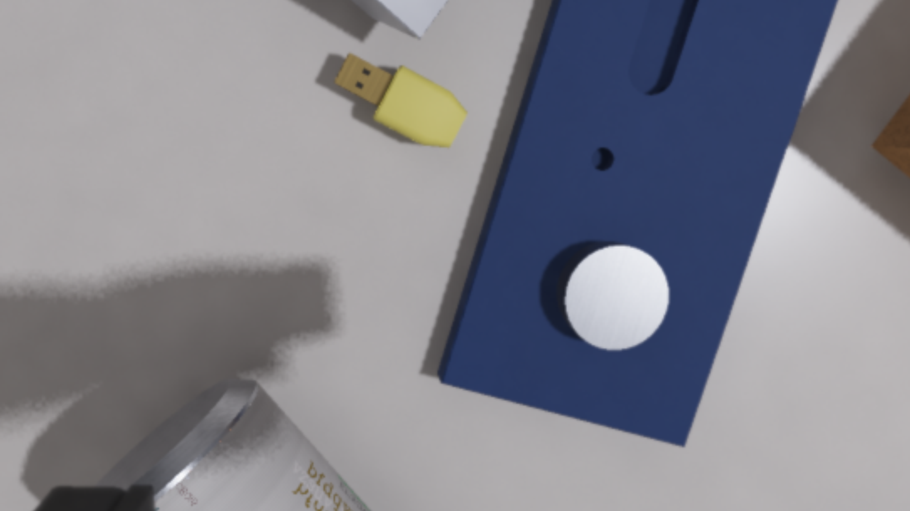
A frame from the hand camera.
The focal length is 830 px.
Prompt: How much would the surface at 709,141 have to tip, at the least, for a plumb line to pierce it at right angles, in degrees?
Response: 0 degrees

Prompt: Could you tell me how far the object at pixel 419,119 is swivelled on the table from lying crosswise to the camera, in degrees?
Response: 28 degrees

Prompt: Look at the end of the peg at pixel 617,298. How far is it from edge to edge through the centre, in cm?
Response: 2.6 cm

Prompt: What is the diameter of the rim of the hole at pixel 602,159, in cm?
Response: 0.6 cm

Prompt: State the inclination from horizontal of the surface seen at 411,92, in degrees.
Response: 0 degrees

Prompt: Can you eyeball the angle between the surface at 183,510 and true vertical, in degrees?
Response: 73 degrees

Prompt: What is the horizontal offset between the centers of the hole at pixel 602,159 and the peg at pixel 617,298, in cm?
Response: 3.4 cm

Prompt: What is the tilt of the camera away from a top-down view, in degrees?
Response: 11 degrees

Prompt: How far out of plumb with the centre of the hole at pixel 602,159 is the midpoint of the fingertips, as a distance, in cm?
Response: 5.5 cm

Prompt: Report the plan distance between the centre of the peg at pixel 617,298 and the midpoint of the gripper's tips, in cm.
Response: 4.4 cm

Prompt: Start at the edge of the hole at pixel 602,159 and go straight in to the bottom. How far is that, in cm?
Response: 0.4 cm

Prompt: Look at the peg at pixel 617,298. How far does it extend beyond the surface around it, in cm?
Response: 0.9 cm

